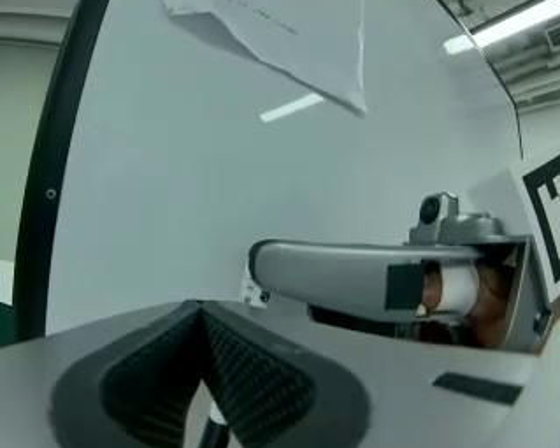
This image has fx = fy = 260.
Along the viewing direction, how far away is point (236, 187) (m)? 0.178 meters
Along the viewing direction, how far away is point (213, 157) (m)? 0.166 meters
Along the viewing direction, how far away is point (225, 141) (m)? 0.171 meters
